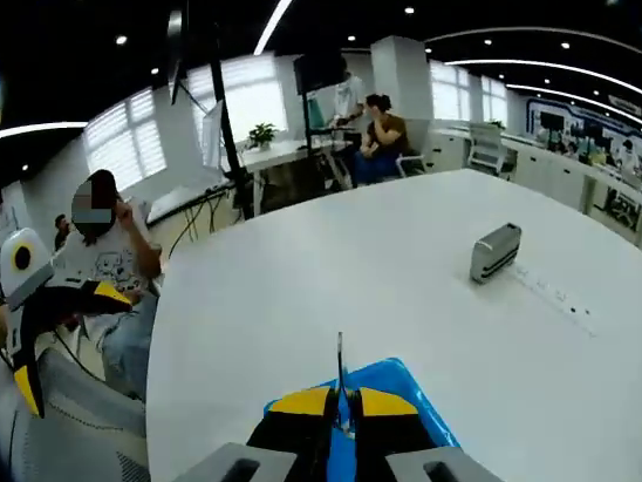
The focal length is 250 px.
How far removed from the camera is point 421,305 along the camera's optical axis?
0.30 m

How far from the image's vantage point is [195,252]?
0.56 m

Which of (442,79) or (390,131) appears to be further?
(442,79)

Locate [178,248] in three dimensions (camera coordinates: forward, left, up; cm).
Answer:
(60.6, 39.6, -1.0)

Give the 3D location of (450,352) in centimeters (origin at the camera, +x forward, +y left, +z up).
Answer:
(22.5, -14.2, -12.1)

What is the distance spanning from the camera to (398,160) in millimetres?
1796

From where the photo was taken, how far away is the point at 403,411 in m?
0.07

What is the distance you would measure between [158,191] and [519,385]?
4.61m

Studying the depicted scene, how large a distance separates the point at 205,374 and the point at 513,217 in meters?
0.71

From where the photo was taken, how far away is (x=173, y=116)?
3178mm

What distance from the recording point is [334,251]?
45.2 centimetres

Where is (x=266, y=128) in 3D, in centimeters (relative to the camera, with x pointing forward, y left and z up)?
(282.9, 69.7, 141.8)

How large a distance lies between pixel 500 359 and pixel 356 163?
1837 mm

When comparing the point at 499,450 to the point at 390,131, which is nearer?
the point at 499,450

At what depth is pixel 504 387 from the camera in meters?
0.17

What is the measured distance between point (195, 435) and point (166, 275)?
39.9 cm

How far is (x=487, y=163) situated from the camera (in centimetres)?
215.0

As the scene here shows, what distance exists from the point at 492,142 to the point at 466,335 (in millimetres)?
2692

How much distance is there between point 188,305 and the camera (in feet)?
1.23

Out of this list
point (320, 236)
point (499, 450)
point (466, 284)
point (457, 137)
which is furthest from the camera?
point (457, 137)

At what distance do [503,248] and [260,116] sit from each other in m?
4.25

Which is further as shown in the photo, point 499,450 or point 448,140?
point 448,140

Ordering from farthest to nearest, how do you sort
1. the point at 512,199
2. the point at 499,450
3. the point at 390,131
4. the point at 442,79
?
1. the point at 442,79
2. the point at 390,131
3. the point at 512,199
4. the point at 499,450
